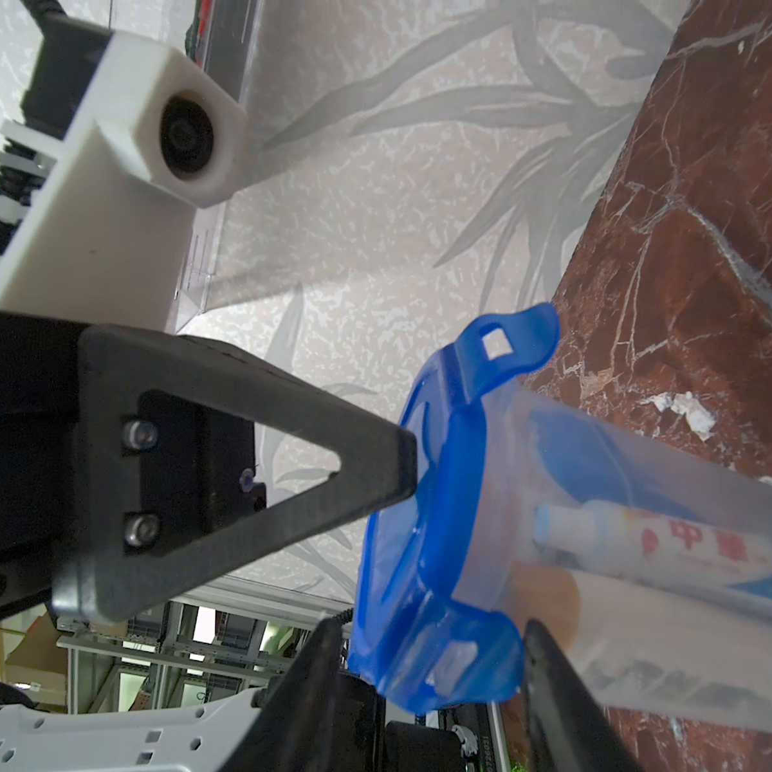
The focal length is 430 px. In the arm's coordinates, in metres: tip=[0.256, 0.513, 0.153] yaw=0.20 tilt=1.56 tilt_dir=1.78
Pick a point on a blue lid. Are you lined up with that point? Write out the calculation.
Blue lid: at (436, 652)
Spot straight below the gripper: (427, 636)
Offset right in the image ≈ 0.000 m
Offset up in the image ≈ -0.003 m
Image right, in the arm's axes = (cos(yaw), sin(yaw)) = (cos(0.20), sin(0.20)) = (0.980, 0.199)
Image up, in the arm's axes = (-sin(yaw), cos(yaw)) = (-0.199, 0.980)
Move = offset right × image right + offset up × image up = 0.000 × (0.980, 0.199) + (-0.003) × (-0.199, 0.980) = (0.001, -0.003) m
Target = tip + move = (0.256, 0.513) + (0.001, -0.003) = (0.257, 0.510) m
Distance to move = √(0.001² + (-0.003)²) = 0.003 m
Lined up (within 0.02 m)? 0.003 < 0.02, so yes
